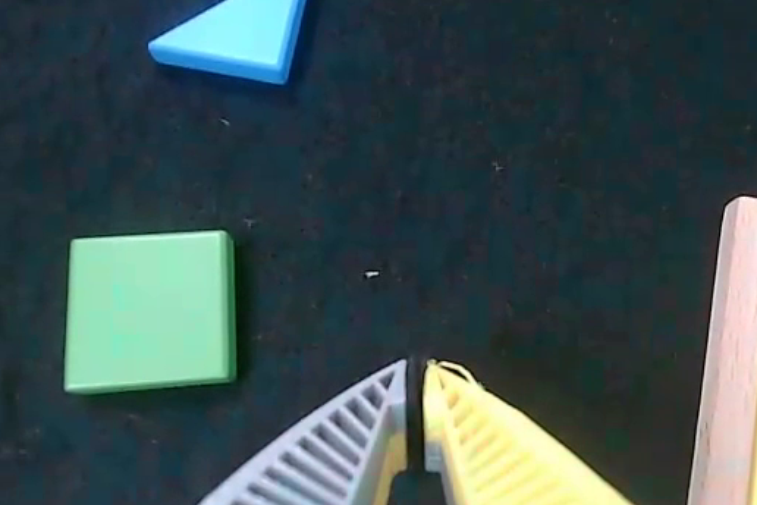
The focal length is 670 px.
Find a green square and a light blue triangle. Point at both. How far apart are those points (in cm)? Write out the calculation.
Green square: pixel (150, 310), depth ≈ 15.2 cm
Light blue triangle: pixel (238, 31), depth ≈ 17.2 cm
Difference across the image ≈ 7.2 cm
Depth difference = 17.2 - 15.2 = 2.0 cm
Straight-line distance = sqrt(difference across the image^2 + depth difference^2) = sqrt(7.2^2 + 2.0^2) = 7.5 cm
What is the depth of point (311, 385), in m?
0.158
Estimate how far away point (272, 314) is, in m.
0.161
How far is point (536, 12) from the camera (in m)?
0.185
